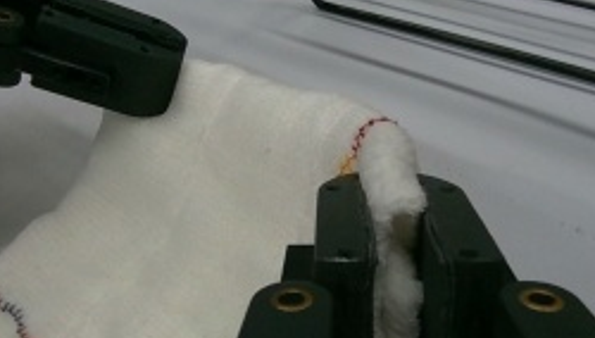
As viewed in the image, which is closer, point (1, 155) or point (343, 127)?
point (343, 127)

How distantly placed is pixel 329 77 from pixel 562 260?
0.397 ft

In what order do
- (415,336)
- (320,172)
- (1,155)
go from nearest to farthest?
(415,336) → (320,172) → (1,155)

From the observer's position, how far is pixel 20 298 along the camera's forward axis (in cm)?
16.6

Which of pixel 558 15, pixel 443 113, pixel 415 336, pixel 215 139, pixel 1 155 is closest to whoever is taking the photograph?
pixel 415 336

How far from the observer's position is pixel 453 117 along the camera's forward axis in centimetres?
19.4

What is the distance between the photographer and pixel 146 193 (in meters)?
0.16

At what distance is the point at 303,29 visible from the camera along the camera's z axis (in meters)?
0.25

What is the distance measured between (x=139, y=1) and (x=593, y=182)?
0.829ft

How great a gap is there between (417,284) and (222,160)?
0.236ft

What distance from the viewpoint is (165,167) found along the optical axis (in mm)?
160

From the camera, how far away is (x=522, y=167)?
17.3 centimetres

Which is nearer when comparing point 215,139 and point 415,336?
point 415,336

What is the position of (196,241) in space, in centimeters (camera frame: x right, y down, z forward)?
(-2.6, 1.9, 13.9)

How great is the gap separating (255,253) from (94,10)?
0.10 meters

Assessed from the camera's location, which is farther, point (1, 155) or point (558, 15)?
point (1, 155)

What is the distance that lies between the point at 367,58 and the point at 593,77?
0.09m

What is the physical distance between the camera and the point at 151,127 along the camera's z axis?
0.17 meters

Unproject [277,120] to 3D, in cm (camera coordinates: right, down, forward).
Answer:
(-0.4, -1.1, 12.2)

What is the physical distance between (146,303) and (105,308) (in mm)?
14

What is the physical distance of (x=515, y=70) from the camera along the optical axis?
0.20 metres

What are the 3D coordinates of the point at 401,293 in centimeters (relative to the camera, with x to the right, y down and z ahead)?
(1.7, 2.0, 8.3)

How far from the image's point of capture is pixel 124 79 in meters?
0.16
